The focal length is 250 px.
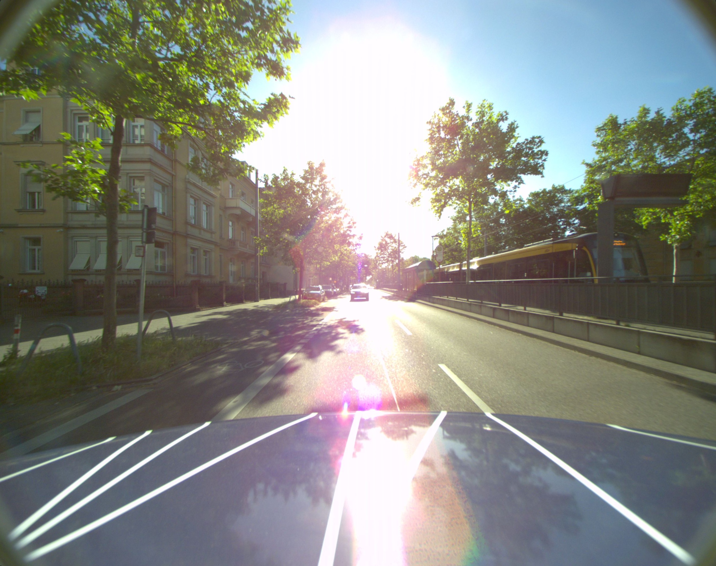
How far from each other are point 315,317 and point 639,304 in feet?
38.5

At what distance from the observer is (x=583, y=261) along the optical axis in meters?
10.3

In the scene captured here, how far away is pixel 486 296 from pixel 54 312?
833 inches

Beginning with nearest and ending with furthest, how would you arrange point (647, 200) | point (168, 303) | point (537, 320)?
1. point (647, 200)
2. point (537, 320)
3. point (168, 303)

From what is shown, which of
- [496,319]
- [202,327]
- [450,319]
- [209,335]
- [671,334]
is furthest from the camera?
[450,319]

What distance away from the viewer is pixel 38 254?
15.8 meters

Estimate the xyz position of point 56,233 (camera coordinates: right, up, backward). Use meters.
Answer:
(-18.74, 3.21, -15.55)

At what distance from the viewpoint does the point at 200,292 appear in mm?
16137

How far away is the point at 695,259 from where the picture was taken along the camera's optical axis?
100ft

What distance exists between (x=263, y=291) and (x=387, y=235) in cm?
2509

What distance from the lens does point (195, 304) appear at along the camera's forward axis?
15.0 meters

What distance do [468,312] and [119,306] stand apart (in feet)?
64.7

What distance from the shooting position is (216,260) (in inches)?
887

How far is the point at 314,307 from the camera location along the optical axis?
18.5 meters

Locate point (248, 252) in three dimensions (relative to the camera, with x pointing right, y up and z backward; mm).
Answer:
(-12169, 3679, -27478)

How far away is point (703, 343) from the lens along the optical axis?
372 cm

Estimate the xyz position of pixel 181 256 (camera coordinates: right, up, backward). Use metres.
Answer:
(-12.80, 2.14, -18.08)

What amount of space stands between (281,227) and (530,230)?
131ft

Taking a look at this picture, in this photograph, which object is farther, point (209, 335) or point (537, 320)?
point (209, 335)

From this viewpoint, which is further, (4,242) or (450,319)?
(4,242)

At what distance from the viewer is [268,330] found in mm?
9778

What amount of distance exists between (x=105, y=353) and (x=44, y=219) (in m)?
18.9

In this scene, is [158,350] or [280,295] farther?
[280,295]
